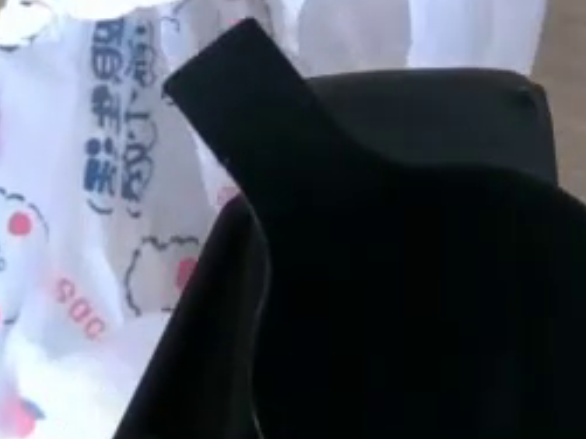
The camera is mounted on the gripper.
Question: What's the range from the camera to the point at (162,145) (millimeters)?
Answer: 392

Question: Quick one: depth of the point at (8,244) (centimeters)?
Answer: 35.5

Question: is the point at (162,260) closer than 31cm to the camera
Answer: no

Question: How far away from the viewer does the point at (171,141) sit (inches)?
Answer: 15.3

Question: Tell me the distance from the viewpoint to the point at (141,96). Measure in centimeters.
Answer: 39.3

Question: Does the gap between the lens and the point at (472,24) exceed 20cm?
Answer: yes

